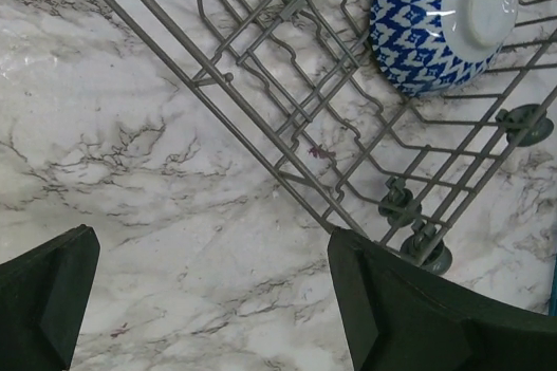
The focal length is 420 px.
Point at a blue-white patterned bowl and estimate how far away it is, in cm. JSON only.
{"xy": [444, 8], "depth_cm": 27.9}
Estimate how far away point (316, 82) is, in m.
0.319
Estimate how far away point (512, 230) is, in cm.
43.1
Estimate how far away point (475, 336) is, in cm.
6.4
